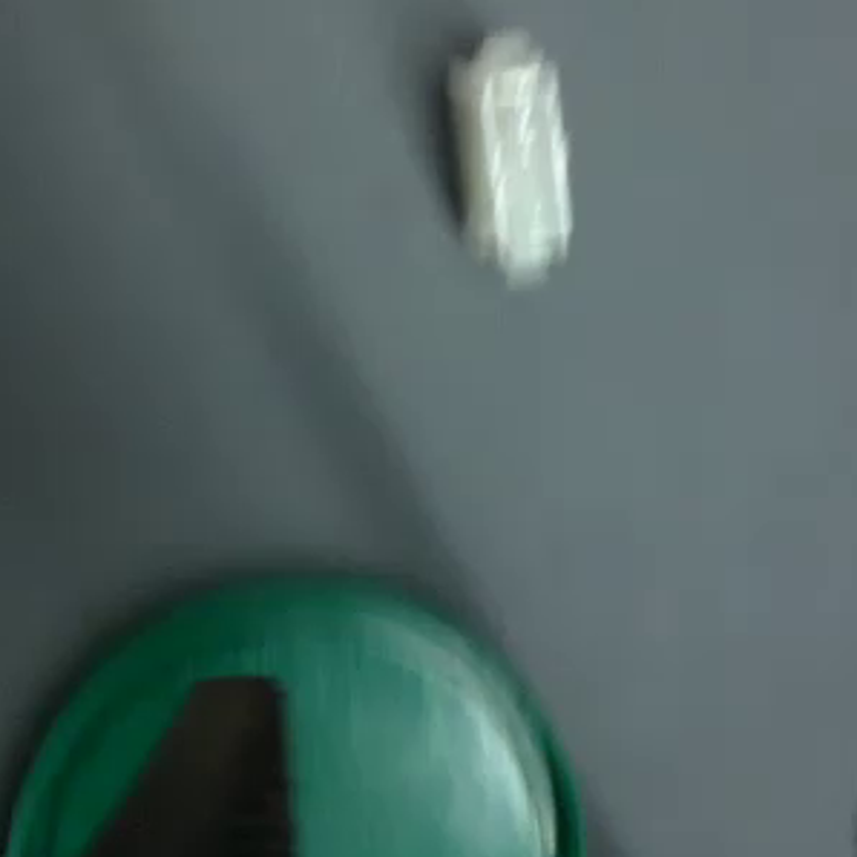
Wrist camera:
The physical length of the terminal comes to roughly 37 millimetres.
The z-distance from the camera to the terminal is 252 millimetres.
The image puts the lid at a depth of 269 millimetres.
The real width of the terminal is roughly 16 millimetres.
